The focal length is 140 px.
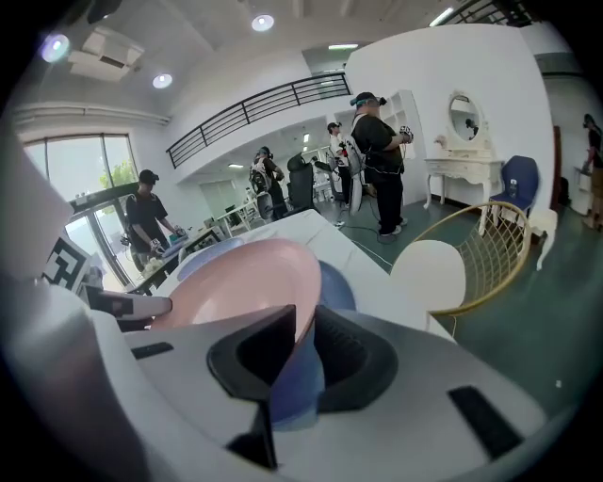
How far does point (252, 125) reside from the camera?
10.280 ft

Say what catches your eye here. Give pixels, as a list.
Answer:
- blue plate (334, 282)

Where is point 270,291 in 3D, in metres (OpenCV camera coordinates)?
(-0.039, 0.058, 0.152)

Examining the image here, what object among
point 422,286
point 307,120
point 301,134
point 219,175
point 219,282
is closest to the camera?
point 219,282

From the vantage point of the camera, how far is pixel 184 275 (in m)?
0.363

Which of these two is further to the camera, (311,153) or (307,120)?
(311,153)

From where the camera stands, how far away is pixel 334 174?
318.9 centimetres

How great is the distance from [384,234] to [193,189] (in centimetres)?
628.3

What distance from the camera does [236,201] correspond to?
670.1 centimetres

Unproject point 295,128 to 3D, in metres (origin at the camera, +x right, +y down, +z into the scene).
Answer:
(-0.297, -3.232, 3.497)

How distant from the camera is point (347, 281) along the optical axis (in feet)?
0.717

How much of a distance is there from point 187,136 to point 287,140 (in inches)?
133.42

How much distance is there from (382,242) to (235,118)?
4831mm

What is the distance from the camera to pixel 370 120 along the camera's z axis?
2.903 ft

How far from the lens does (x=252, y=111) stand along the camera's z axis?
10.028ft

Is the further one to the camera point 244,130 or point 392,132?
point 244,130

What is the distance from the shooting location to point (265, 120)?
3.092 m

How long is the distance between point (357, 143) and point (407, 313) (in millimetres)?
1371
